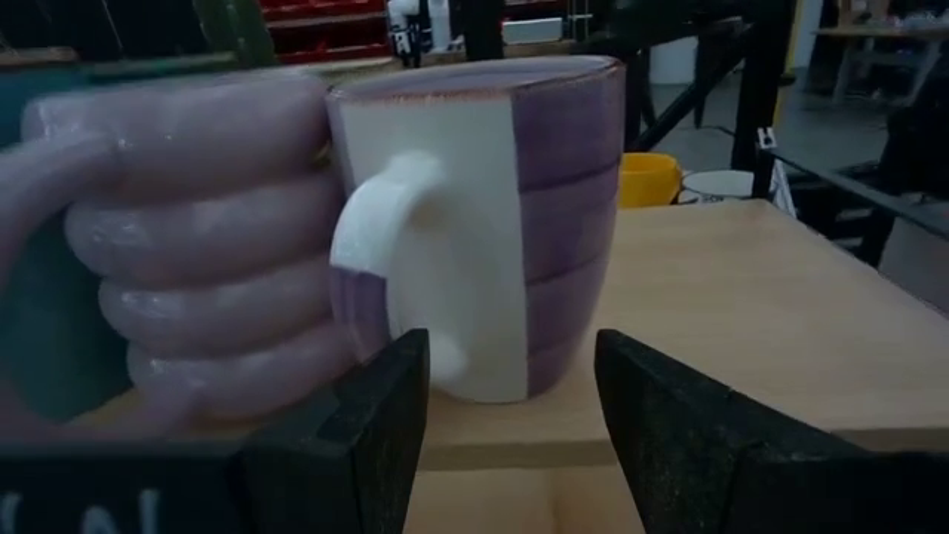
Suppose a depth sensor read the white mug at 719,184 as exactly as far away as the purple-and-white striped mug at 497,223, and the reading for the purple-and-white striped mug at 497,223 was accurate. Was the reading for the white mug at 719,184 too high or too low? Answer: Too low.
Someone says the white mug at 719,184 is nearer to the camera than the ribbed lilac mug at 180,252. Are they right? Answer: No.
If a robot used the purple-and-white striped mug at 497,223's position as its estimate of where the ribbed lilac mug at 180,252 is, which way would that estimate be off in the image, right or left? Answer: Right.
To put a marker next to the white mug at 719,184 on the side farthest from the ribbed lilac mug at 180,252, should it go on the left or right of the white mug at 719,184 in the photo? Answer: Right.
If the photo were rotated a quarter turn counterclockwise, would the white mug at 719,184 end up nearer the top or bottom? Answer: Top.
